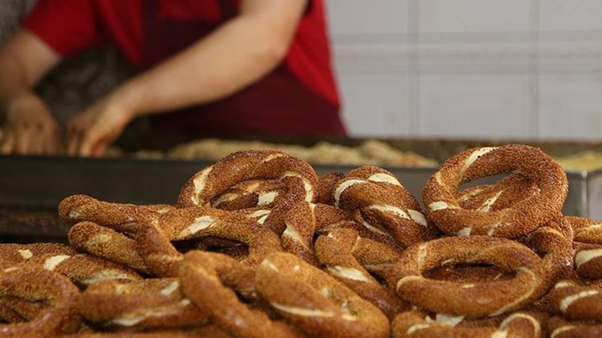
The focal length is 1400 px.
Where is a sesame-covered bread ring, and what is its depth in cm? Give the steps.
Location: (470, 292)
Opposite edges: (398, 275), (545, 276)
Apparent size = √((545 - 398)² + (276 - 275)²) = 147 px
Physical size ≈ 14.5 cm
Distance = focal length · physical size / apparent size = 1400 · 14.5 / 147 = 138.1 cm
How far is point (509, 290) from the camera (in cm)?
137.3
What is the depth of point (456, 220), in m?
1.448
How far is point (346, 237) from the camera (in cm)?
144.6
